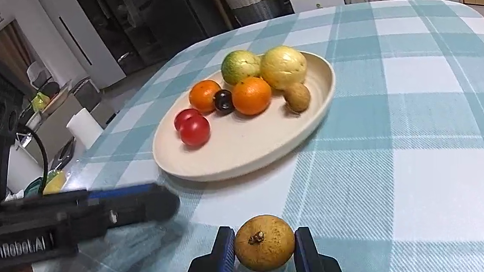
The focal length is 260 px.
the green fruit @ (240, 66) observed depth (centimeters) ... 28.4
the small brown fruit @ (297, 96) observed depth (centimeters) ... 23.3
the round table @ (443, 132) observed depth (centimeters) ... 17.1
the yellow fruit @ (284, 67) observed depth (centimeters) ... 25.0
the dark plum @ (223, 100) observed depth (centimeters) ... 28.0
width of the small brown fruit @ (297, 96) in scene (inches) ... 1.0
